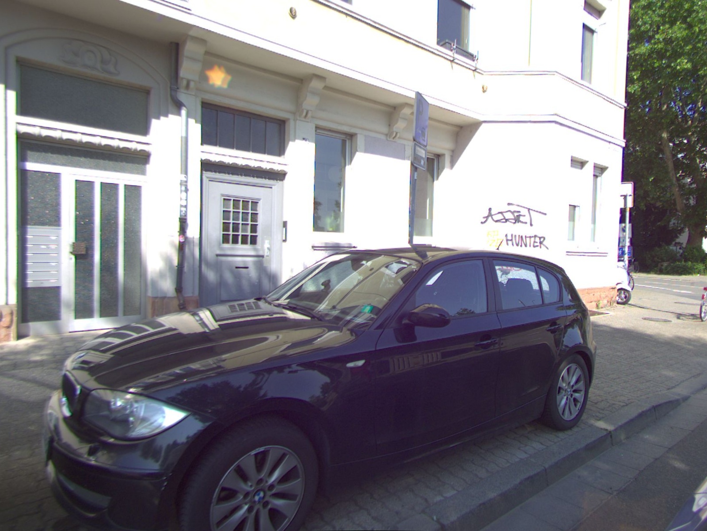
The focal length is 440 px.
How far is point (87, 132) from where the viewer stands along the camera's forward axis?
589cm

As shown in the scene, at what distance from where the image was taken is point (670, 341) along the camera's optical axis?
7339 millimetres

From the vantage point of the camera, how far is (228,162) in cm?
702

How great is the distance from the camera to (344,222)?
339 inches

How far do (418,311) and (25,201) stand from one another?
5.13m

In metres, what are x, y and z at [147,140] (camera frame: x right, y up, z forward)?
(-2.91, 1.70, 6.32)

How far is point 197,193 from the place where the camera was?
6734 millimetres

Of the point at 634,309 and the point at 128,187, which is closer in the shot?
the point at 128,187

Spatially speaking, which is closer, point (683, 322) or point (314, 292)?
point (314, 292)

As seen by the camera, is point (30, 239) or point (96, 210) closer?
point (30, 239)

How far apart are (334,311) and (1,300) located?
4.27 m

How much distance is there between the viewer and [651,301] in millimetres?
12701

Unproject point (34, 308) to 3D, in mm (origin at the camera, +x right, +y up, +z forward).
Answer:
(-4066, -522, 5773)

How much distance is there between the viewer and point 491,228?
949cm

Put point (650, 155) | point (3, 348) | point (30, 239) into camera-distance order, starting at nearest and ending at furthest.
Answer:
point (3, 348)
point (30, 239)
point (650, 155)

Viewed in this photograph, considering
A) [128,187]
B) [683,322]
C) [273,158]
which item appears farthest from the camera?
[683,322]

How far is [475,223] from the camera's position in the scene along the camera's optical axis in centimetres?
962

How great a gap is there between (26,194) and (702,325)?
38.6ft

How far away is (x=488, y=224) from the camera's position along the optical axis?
31.2ft

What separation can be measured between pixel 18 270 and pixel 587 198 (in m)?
11.1

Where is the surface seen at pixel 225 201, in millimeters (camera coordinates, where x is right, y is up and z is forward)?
(-2092, 1016, 7276)

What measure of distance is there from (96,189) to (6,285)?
167 cm

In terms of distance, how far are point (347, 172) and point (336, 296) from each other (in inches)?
200
